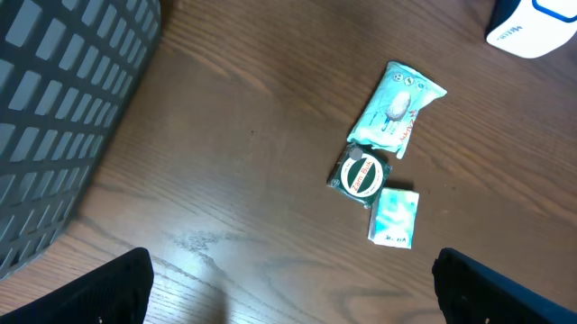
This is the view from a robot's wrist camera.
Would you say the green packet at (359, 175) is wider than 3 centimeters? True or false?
true
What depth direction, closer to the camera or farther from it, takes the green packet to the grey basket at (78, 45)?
closer
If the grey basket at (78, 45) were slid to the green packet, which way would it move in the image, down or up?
down
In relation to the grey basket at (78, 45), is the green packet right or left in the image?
right
